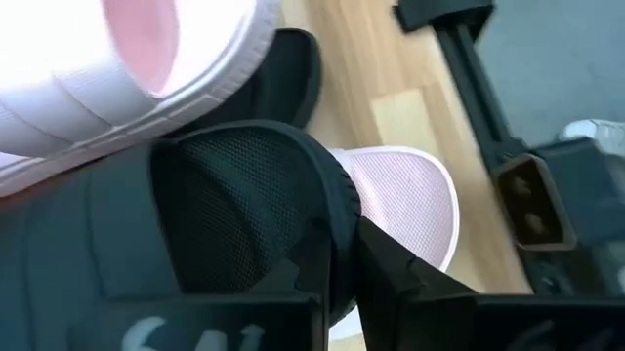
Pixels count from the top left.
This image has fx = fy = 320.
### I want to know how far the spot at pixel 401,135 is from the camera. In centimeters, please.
19.7cm.

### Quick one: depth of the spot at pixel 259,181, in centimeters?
11.9cm.

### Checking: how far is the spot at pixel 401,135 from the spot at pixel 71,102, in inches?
6.5in.

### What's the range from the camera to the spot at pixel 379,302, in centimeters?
6.9cm.

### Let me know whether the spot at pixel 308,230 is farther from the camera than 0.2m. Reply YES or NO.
NO.

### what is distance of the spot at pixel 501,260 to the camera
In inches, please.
6.8in.

